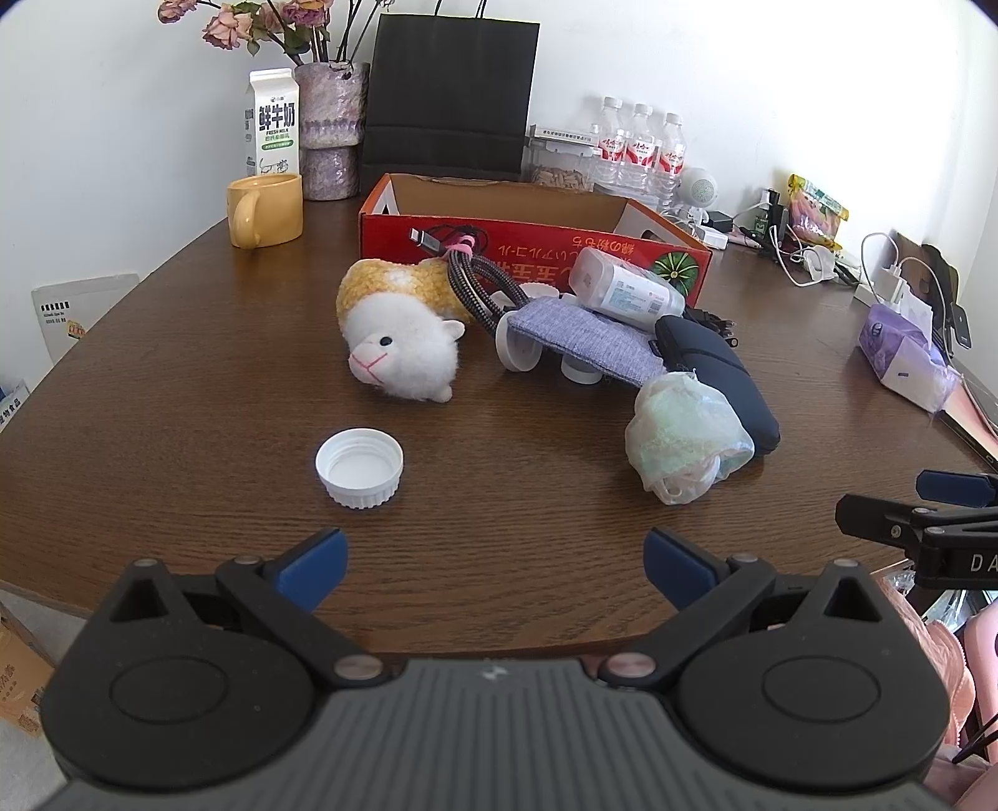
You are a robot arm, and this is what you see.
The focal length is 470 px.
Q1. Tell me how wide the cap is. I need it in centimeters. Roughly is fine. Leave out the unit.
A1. 4

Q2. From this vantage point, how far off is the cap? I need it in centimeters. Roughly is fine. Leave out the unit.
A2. 21

